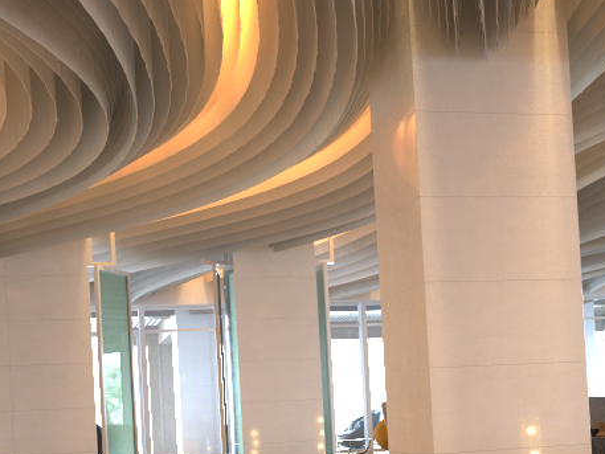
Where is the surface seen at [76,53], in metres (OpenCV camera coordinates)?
(-1.58, -1.20, 8.87)

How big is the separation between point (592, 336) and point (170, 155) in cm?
1635

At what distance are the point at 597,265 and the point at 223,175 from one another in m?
10.6

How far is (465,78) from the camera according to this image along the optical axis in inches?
347

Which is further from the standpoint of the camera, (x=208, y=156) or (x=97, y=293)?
(x=97, y=293)

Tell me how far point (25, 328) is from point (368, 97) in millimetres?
8448

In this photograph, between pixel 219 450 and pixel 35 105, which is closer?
pixel 35 105

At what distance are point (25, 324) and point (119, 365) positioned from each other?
1.54m

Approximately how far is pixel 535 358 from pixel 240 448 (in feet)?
32.7

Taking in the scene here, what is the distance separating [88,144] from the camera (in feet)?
39.0

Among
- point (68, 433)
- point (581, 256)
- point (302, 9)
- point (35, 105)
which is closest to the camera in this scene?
point (302, 9)

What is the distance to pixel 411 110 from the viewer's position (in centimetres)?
880

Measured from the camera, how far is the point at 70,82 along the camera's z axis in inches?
381

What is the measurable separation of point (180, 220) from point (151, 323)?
8260 millimetres

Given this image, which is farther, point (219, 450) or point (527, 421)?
point (219, 450)

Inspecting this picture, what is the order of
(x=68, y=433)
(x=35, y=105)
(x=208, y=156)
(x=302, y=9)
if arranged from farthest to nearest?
(x=68, y=433) → (x=208, y=156) → (x=35, y=105) → (x=302, y=9)

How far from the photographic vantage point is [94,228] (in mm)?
16055

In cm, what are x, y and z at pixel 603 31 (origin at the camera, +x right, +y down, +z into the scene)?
(227, -148, 894)

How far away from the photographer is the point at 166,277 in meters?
21.4

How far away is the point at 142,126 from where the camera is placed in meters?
11.5

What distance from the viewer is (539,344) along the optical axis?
28.2 ft

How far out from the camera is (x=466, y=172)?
28.6 ft

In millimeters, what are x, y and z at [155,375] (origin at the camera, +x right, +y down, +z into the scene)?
(-3082, 3130, 25103)
